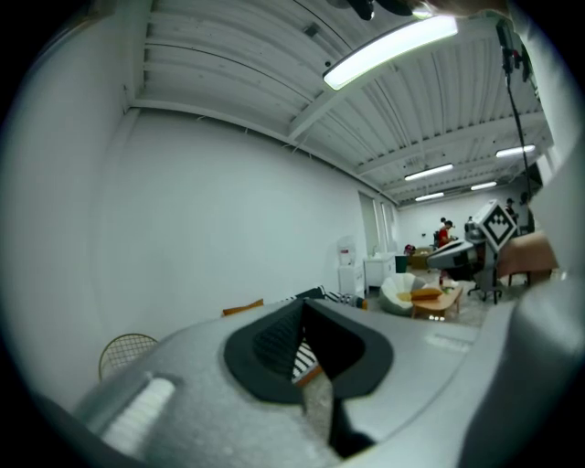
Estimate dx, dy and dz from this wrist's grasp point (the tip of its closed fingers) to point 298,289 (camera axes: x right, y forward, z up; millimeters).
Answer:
(3, 1918, -805)

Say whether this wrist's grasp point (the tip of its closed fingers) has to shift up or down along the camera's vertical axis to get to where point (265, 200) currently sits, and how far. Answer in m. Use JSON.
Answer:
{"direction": "up", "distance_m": 0.517}

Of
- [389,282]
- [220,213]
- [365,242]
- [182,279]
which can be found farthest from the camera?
[365,242]

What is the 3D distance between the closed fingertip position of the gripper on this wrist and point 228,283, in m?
1.625

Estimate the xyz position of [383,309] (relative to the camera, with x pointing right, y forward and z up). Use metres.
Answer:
(1.704, 2.282, -1.514)

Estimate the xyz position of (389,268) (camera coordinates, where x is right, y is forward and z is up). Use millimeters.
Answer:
(2506, 3292, -949)

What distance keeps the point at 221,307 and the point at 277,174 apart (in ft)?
6.544

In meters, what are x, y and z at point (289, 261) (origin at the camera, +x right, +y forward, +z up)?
(-0.123, 1.993, -0.418)

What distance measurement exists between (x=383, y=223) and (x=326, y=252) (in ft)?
11.852

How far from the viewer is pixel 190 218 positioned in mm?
1256

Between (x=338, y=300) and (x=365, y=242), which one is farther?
(x=365, y=242)

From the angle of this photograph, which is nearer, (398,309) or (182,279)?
(182,279)

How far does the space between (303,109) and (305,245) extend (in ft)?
6.828

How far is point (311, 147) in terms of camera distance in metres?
2.227

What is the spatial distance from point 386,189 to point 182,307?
20.152 feet

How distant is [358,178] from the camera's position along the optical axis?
11.526 feet

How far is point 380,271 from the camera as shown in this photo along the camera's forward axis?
10.087ft

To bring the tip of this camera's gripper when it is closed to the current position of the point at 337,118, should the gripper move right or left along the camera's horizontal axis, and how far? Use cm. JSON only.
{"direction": "right", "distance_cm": 62.5}

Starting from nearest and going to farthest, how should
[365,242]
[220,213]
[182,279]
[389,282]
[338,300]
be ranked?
1. [182,279]
2. [220,213]
3. [338,300]
4. [389,282]
5. [365,242]

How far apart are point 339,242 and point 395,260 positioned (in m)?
2.914

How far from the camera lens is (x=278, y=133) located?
178.8cm

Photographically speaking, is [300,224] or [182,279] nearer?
[182,279]

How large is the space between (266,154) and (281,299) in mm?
2207

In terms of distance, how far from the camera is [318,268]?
235.4 centimetres

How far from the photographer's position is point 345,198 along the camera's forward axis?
3.202 meters

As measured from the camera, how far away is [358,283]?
2445 millimetres

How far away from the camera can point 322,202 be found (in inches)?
104.05
